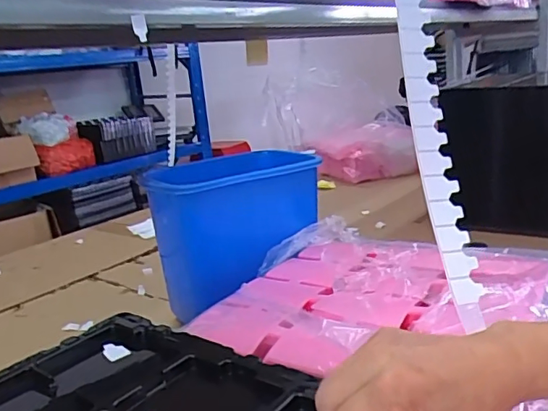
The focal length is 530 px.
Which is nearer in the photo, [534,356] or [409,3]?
[534,356]

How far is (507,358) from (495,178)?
805mm

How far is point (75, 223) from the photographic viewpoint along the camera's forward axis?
108.35 inches

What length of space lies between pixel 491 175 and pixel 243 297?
640 millimetres

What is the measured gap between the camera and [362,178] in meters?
1.574

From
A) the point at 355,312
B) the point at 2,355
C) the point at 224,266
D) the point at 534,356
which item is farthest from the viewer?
the point at 2,355

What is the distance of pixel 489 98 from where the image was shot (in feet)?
3.073

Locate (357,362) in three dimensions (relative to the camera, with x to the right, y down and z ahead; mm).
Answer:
(47, 89, 299)

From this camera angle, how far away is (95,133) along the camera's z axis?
265.1 centimetres

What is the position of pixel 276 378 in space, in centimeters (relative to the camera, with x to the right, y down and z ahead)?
(0.2, 12.7, 38.7)

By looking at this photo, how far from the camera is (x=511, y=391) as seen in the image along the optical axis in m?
0.272

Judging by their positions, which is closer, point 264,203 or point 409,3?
point 409,3

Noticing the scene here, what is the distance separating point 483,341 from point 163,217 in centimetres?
52.2

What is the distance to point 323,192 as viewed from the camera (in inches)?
58.50

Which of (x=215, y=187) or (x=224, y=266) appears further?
(x=224, y=266)

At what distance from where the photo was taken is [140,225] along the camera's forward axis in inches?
52.11

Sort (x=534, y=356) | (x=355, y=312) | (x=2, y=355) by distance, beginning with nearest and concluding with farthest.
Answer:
1. (x=534, y=356)
2. (x=355, y=312)
3. (x=2, y=355)

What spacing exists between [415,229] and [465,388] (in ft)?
2.941

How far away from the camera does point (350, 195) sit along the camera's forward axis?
142.5cm

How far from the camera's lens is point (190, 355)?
1.406ft

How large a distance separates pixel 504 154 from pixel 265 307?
0.655 meters

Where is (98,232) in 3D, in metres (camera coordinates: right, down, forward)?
(-0.448, 0.069, 1.346)

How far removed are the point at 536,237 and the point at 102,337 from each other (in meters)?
0.794
